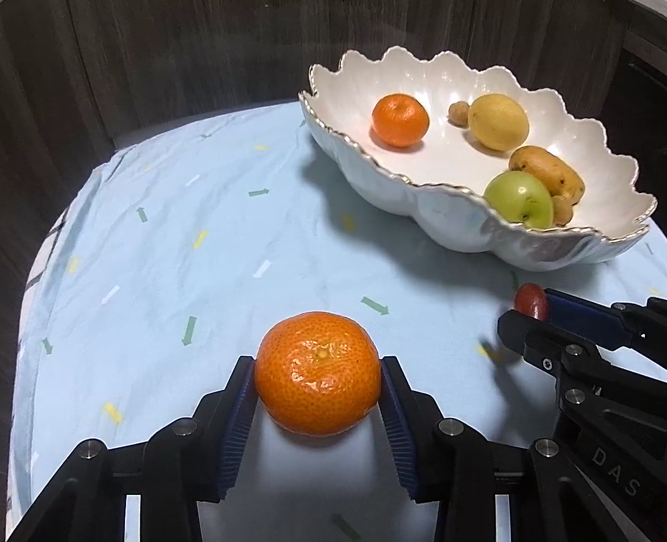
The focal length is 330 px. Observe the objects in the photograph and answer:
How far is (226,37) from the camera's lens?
35.2 cm

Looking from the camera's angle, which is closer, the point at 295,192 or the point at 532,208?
the point at 532,208

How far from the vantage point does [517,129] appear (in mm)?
243

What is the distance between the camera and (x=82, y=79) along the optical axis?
1.028 ft

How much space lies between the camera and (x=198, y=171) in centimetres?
24.5

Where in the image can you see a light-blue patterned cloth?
(213,248)

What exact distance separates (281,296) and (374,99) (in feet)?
0.69

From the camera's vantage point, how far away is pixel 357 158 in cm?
15.3

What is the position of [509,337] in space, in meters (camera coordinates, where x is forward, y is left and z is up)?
(0.137, -0.082, -0.030)

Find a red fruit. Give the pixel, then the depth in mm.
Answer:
(530, 300), 138 mm

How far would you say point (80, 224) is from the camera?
20.2 centimetres

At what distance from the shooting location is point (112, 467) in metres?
0.06

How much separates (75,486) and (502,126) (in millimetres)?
331

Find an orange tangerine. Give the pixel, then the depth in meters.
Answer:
(318, 372), 0.097 meters

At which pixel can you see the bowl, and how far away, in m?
(537, 253), 0.143 m

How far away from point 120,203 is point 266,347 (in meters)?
0.20

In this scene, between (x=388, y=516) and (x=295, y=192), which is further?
(x=295, y=192)

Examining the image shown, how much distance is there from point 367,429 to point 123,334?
0.442ft

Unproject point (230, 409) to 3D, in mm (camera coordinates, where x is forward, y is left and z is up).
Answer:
(81, 27, -37)

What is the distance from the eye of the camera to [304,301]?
0.572 feet

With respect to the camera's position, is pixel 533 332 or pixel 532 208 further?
pixel 532 208
